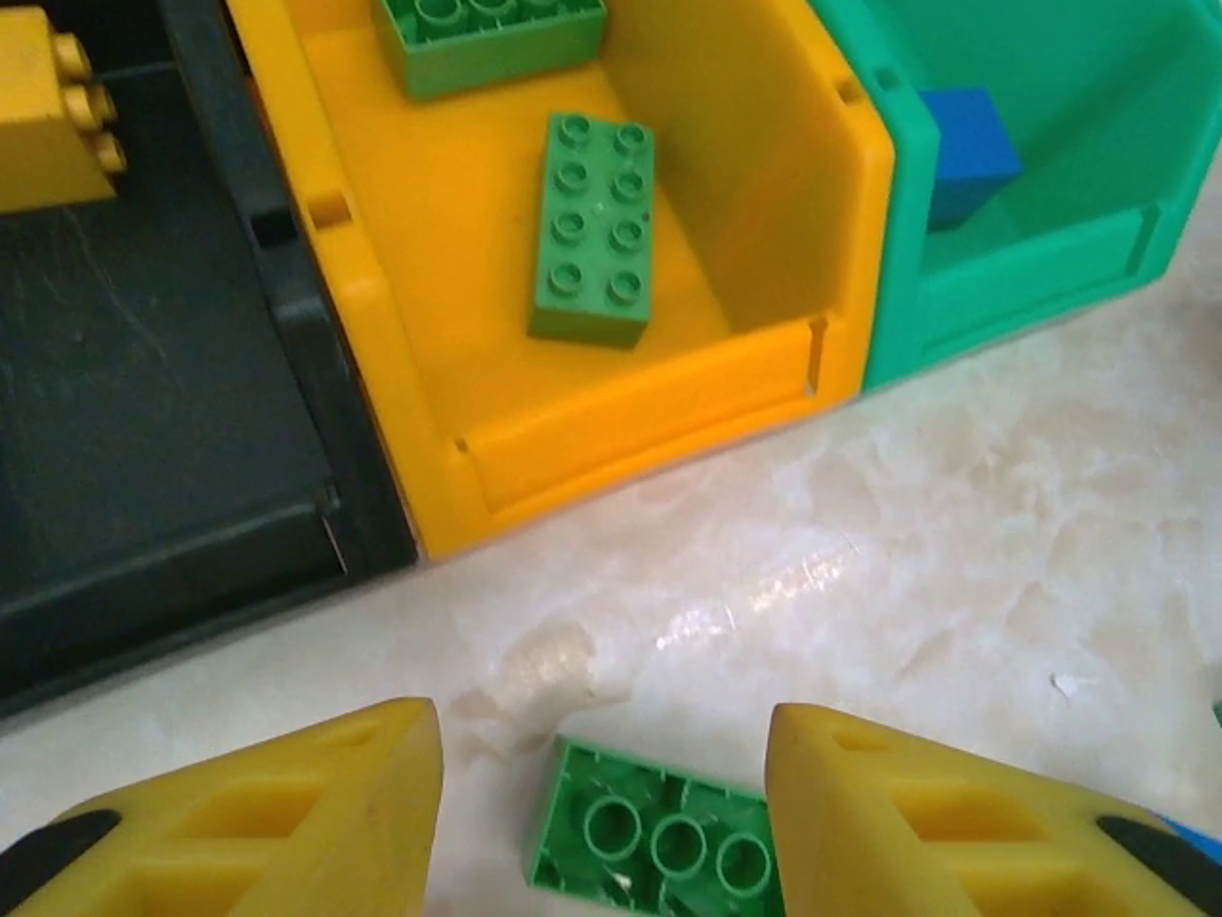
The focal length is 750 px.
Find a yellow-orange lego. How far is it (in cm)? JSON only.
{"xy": [62, 157], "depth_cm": 18.5}
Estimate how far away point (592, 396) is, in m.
0.169
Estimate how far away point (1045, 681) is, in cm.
22.3
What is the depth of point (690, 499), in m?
0.216
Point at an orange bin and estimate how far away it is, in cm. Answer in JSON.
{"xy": [506, 425], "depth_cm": 16.2}
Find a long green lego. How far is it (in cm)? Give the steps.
Location: (596, 230)
Opposite edges: (587, 342), (609, 123)
Size in pixels = √((609 - 587)² + (342 - 123)²) = 220 px
True size ≈ 6.5 cm
Distance from the camera = focal length × true size / size in pixels = 750 × 6.5 / 220 = 22.2 cm
